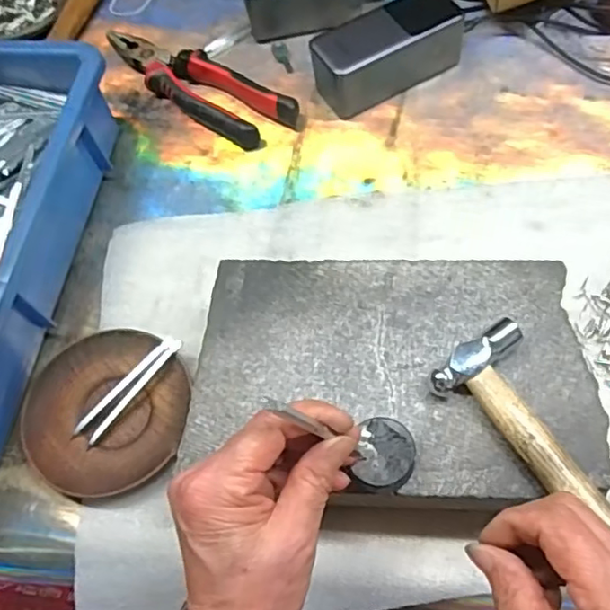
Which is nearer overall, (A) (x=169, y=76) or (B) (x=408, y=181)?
(B) (x=408, y=181)

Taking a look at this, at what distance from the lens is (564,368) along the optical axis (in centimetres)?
34.2

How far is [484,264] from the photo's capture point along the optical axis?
0.381 metres

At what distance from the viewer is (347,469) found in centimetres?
31.7

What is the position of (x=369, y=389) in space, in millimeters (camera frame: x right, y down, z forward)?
(40, 51, 357)

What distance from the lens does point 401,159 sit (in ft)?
1.656

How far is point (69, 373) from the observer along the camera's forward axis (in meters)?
0.448

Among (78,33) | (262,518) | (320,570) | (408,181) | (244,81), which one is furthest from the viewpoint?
(78,33)

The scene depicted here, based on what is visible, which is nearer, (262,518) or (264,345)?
(262,518)

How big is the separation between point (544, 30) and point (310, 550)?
1.678ft

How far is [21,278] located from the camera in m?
0.429

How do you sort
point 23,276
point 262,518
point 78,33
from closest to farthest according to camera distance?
point 262,518 → point 23,276 → point 78,33

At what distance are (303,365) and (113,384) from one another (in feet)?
0.500

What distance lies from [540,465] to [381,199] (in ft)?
0.846

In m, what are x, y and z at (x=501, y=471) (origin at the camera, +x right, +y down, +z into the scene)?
(0.111, 0.094, 0.322)

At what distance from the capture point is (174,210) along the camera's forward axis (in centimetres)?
51.5

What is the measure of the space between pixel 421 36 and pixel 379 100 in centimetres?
6.1

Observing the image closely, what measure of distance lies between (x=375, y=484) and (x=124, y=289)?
10.51 inches

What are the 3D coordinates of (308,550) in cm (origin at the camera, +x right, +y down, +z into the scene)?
(0.2, 10.8, 26.0)

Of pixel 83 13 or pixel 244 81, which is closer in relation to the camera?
pixel 244 81

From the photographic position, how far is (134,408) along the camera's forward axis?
43.3cm

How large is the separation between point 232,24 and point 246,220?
243 mm

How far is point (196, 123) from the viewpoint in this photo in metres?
0.558
